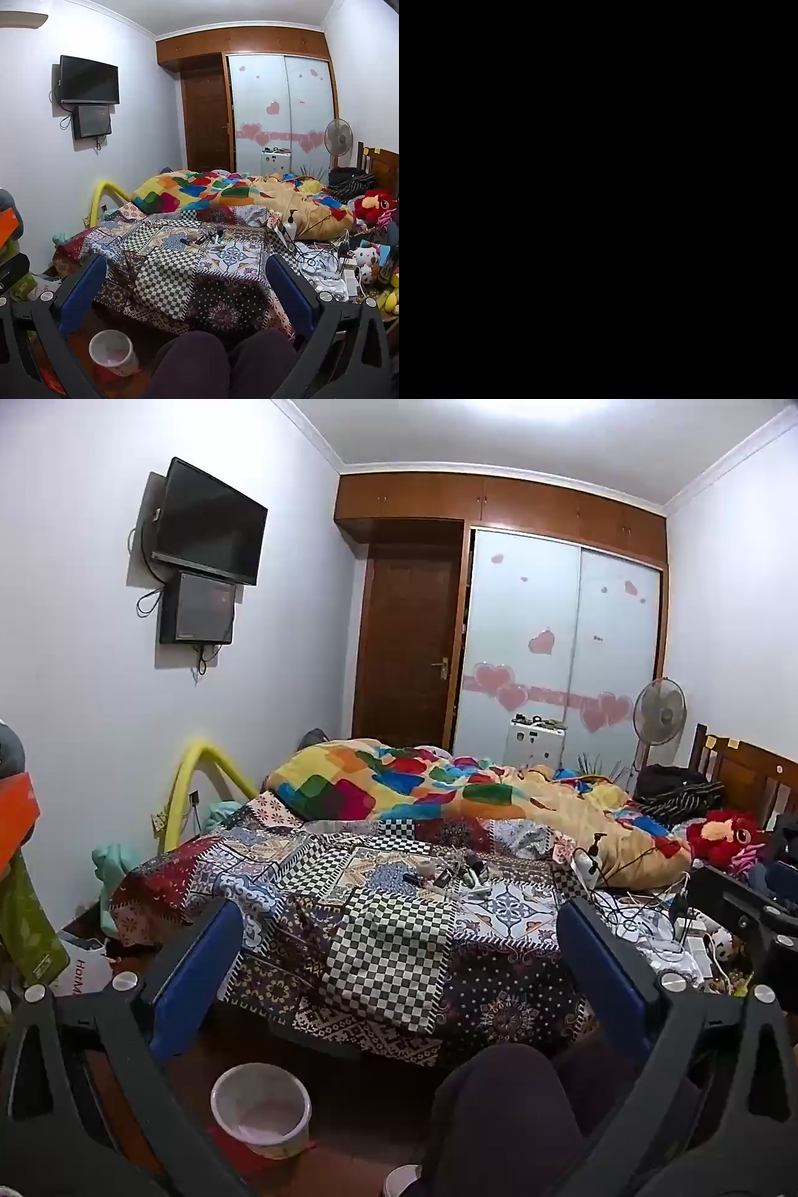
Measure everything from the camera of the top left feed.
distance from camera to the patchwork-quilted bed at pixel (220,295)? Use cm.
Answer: ~52.8 cm
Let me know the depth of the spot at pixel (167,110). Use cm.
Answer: ~276.6 cm
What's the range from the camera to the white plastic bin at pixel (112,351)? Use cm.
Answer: ~58.4 cm
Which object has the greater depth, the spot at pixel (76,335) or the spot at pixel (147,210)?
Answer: the spot at pixel (147,210)
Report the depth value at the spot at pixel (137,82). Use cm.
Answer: ~193.2 cm
